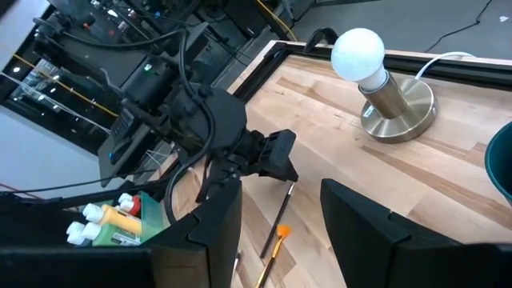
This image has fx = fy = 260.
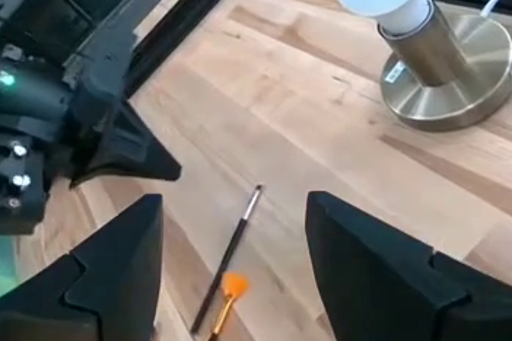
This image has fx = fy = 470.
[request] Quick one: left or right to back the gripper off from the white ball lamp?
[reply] left
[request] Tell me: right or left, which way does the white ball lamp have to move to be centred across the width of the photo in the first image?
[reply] left
